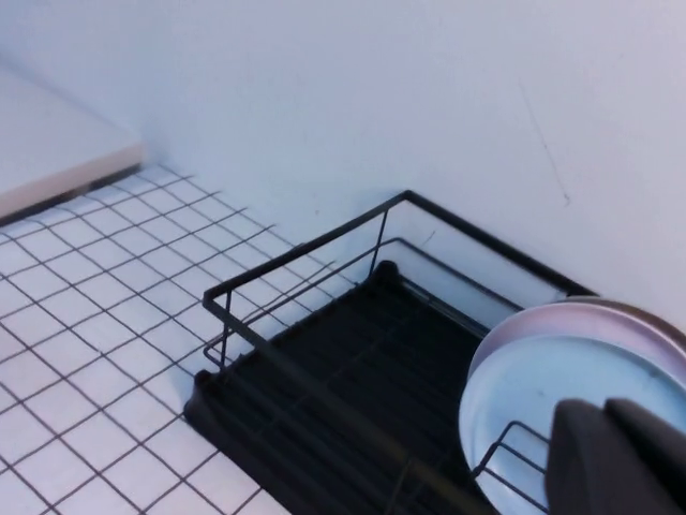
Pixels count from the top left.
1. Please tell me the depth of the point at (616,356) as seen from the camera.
approximately 43.9 centimeters
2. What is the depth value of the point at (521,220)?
approximately 60.1 centimeters
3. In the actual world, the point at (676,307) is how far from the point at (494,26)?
approximately 28.1 centimeters
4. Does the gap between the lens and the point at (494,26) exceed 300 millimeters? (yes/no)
yes
